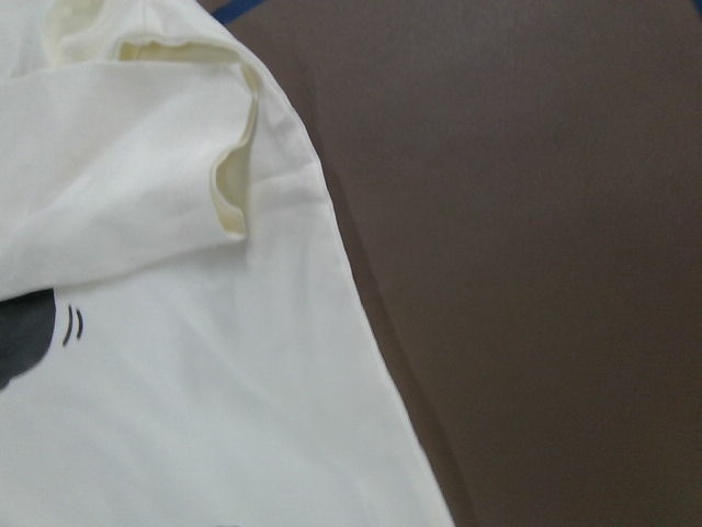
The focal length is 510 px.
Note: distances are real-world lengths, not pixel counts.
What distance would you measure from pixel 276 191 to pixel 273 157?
1.6 cm

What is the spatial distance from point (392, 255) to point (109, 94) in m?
0.165

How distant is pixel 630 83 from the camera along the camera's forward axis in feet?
0.652

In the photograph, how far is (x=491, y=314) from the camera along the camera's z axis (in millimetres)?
210

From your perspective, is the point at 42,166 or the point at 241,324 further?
the point at 42,166

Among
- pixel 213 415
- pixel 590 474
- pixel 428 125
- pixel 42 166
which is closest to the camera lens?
pixel 590 474

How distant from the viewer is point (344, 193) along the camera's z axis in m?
0.231

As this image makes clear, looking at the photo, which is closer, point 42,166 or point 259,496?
point 259,496

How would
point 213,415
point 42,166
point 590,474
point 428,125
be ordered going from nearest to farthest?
point 590,474 < point 428,125 < point 213,415 < point 42,166

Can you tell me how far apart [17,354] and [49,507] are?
0.085 meters

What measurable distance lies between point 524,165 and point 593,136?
28mm

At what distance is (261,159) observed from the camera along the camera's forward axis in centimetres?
23.7

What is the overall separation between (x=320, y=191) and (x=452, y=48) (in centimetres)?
8.4

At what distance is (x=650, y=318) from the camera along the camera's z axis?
0.192 m

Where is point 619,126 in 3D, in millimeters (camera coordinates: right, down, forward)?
(105, -53, 199)

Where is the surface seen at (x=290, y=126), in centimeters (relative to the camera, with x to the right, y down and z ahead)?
(-2.9, -6.3, 23.5)

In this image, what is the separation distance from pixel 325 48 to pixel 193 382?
172 millimetres

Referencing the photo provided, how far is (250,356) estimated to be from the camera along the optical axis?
0.239 metres

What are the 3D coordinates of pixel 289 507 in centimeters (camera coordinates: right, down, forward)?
(-2.9, 11.2, 23.0)

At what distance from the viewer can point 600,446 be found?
0.195 m

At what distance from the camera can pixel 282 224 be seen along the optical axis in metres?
0.235

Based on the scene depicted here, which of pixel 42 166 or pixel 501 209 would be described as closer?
pixel 501 209

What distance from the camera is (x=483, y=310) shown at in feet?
0.692
